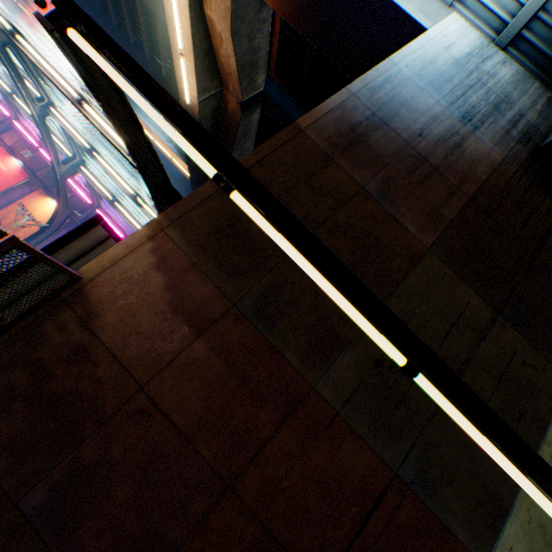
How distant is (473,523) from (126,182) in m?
11.6

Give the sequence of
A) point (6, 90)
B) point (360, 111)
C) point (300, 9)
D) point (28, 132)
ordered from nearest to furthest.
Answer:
point (360, 111), point (300, 9), point (6, 90), point (28, 132)

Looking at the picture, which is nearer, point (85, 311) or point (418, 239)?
point (85, 311)

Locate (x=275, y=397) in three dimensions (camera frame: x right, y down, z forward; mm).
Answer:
(-6, 1561, 3555)

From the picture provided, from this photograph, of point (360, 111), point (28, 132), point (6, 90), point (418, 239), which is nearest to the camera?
point (418, 239)

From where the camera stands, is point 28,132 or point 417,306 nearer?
point 417,306

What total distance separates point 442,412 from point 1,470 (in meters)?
5.31

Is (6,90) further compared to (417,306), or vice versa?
(6,90)

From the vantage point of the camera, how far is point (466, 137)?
18.5 feet

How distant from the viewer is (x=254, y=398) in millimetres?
3504

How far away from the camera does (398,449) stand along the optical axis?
143 inches

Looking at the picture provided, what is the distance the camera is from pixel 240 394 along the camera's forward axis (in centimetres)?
349

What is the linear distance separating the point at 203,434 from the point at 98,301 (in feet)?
6.92

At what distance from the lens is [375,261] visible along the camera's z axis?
4410 millimetres

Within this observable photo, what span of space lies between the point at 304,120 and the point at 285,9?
666cm

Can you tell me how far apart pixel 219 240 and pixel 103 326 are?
6.08ft

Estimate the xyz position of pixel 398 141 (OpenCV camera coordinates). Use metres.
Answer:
(2.34, -2.58, 5.28)

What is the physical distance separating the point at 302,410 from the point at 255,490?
102cm

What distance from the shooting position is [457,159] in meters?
5.42

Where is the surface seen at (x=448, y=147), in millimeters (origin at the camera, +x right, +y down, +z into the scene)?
(3414, -2559, 5477)

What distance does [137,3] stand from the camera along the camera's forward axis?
1614 centimetres

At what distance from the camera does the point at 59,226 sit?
14148mm

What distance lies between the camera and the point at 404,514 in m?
3.42
